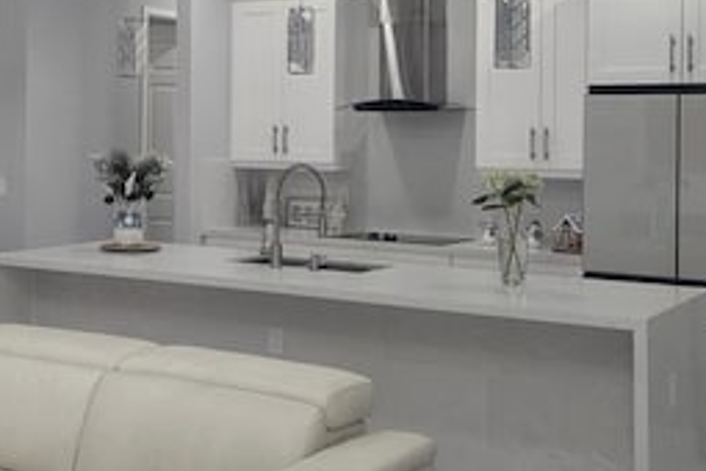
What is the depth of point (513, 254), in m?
4.484
